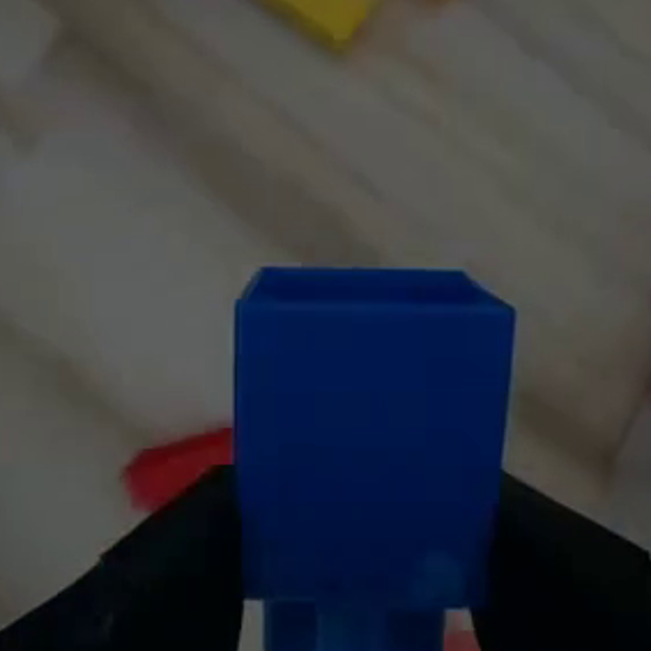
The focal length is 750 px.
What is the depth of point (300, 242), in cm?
36.2
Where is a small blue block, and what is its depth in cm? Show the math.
Pixel: (364, 498)
Endpoints: (237, 485), (497, 490)
Apparent span = √((497 − 237)² + (490 − 485)²) = 260 px
Actual span ≈ 3.1 cm
Distance from the camera = focal length × actual span ÷ apparent span = 750 × 3.1 ÷ 260 = 8.9 cm
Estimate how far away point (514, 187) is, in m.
0.351
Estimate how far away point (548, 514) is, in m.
0.087
